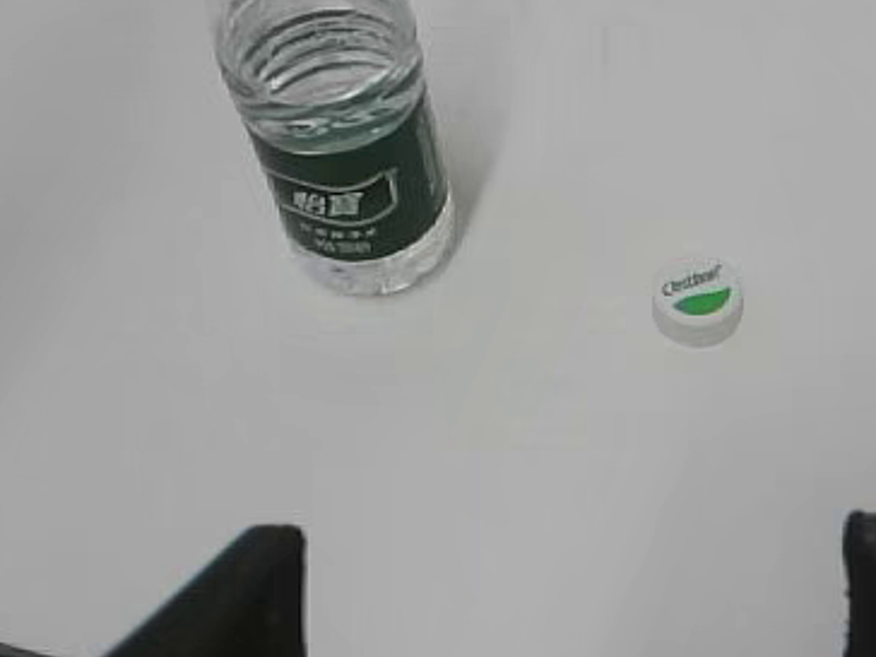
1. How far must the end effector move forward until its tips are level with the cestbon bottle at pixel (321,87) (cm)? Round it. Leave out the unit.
24
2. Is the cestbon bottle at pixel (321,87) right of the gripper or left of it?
left
